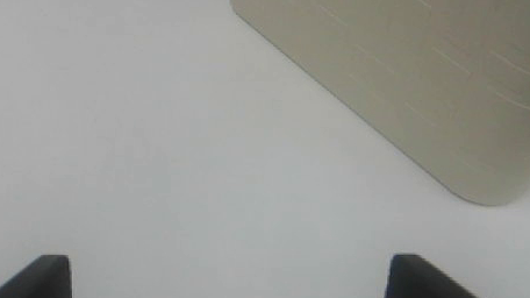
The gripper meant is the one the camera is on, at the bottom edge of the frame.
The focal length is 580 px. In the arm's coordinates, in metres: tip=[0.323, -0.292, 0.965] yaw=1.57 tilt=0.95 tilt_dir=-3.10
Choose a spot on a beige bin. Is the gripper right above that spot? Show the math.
Beige bin: pixel (439, 5)
Spot straight below the gripper: below the picture
Error right in the picture ≈ 0.120 m
Error up in the picture ≈ 0.211 m
Picture right, in the arm's axes = (cos(yaw), sin(yaw)) = (cos(1.57), sin(1.57)) = (0.001, 1.000)
Picture up, in the arm's axes = (-sin(yaw), cos(yaw)) = (-1.000, 0.001)
Move = error right * picture right + error up * picture up = 0.120 * (0.001, 1.000) + 0.211 * (-1.000, 0.001) = (-0.211, 0.120) m
New position = tip + move = (0.323, -0.292) + (-0.211, 0.120) = (0.112, -0.172) m
Length of the move = sqrt((-0.211)^2 + 0.120^2) = 0.243 m
Lined up (within 0.02 m)? 0.243 >= 0.02, so no
